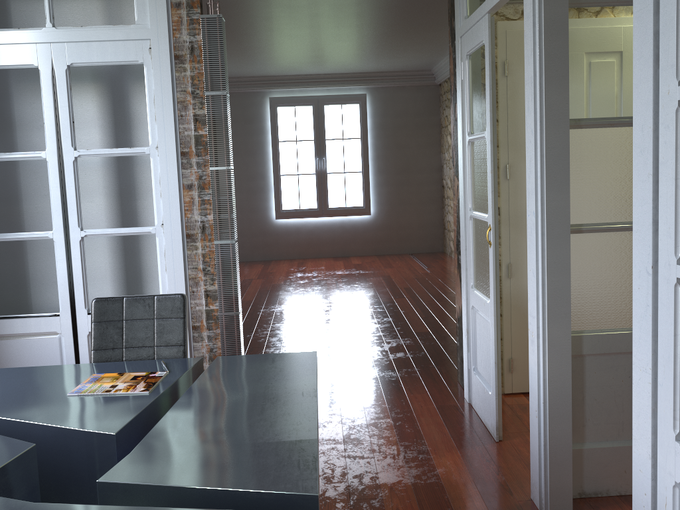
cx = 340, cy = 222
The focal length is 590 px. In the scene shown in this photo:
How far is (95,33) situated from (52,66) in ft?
0.94

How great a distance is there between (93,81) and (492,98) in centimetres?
229

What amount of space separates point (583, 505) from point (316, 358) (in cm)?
128

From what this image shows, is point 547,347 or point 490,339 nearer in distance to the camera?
point 547,347

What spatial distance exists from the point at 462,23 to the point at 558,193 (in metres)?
1.47

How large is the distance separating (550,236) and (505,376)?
5.37 ft

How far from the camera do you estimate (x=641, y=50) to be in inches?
60.6

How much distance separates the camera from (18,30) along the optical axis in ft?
10.1

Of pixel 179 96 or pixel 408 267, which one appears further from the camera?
pixel 408 267

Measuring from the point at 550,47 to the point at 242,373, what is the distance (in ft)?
5.73

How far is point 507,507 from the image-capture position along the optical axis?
2482mm

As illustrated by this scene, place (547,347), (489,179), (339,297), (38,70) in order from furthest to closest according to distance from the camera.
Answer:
(339,297) → (38,70) → (489,179) → (547,347)

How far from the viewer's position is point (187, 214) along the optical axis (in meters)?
3.19

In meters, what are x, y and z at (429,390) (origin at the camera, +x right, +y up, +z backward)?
(0.59, -1.09, -3.82)

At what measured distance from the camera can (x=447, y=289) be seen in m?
6.92

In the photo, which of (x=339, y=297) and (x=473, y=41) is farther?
(x=339, y=297)

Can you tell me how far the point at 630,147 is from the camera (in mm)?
2420

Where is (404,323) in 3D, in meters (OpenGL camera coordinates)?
(0.61, -0.94, -5.50)

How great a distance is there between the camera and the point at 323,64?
864cm

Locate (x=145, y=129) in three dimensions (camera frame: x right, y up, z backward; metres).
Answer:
(-1.16, 0.55, -3.50)

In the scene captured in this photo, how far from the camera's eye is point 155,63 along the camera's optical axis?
3.12 m

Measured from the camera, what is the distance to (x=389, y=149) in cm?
976

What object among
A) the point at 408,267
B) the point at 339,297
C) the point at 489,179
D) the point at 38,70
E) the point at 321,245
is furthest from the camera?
the point at 321,245
